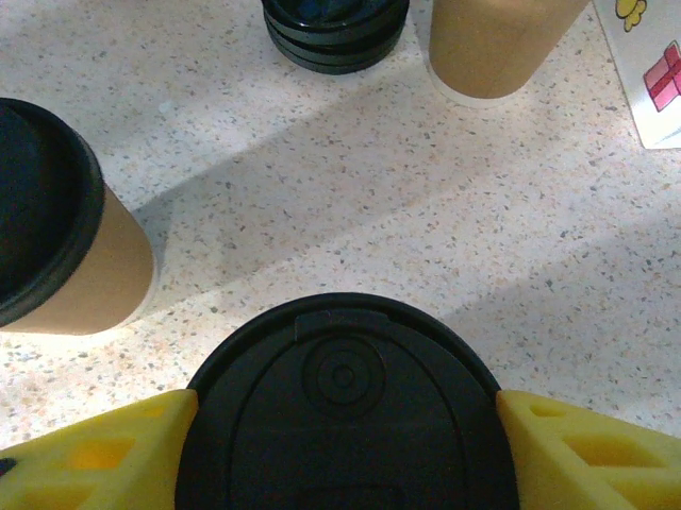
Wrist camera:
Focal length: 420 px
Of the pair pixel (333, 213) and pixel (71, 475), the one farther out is pixel (333, 213).
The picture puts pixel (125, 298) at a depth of 19.4 cm.
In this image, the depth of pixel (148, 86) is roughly 26.8 cm.
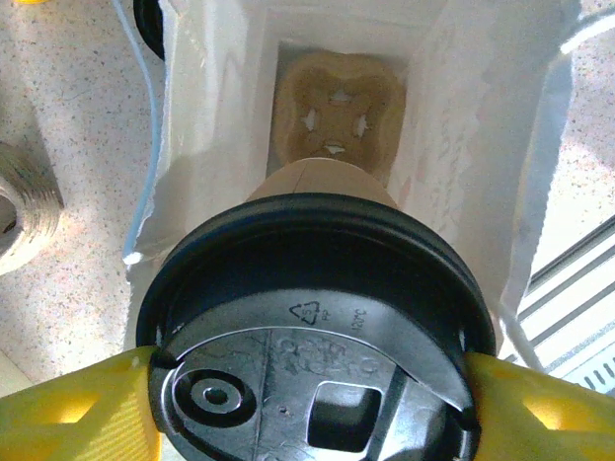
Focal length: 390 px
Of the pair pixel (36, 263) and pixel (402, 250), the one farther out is pixel (36, 263).
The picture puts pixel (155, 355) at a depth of 8.1 cm.
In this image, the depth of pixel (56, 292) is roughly 39.0 cm.
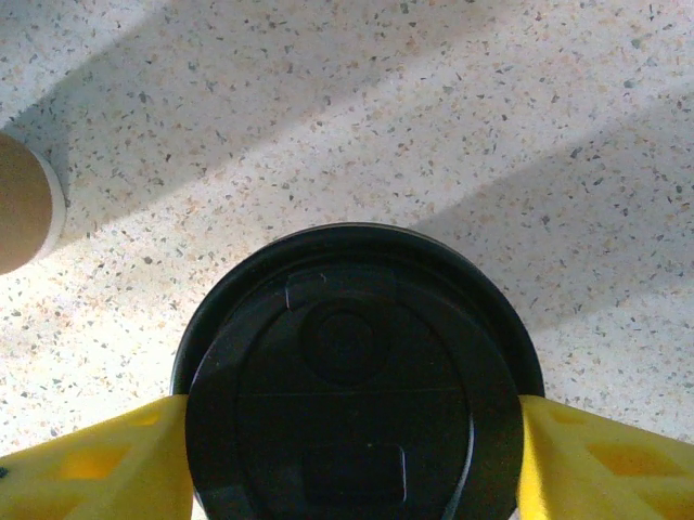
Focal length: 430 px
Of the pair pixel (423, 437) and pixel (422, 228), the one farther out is pixel (422, 228).
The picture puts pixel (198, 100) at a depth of 19.1 cm.
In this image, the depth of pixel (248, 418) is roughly 8.7 cm.
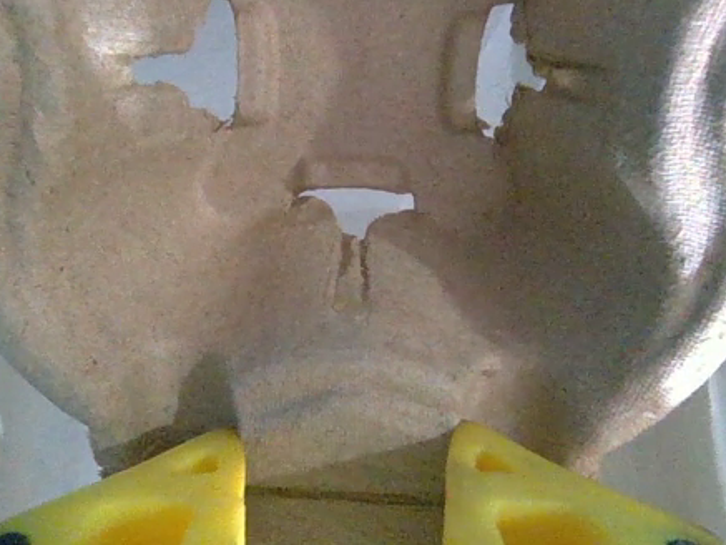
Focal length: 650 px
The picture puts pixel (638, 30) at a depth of 7.7 cm.
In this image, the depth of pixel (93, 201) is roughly 8.8 cm.
